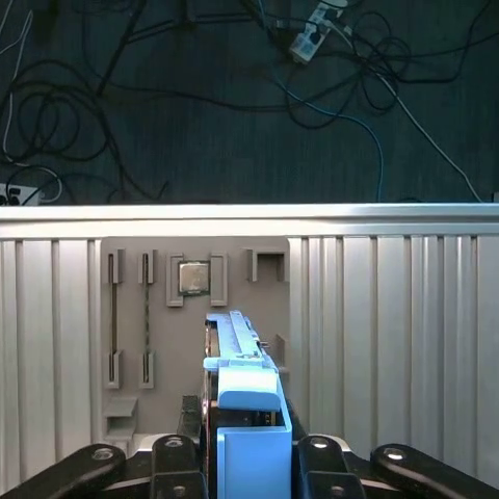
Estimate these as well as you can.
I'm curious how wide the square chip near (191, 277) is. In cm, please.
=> 3.4 centimetres
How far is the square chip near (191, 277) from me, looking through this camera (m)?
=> 0.445 metres
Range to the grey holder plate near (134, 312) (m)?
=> 0.450 metres
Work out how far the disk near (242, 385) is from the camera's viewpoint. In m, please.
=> 0.116 metres
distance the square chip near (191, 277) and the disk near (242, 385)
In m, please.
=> 0.331 metres
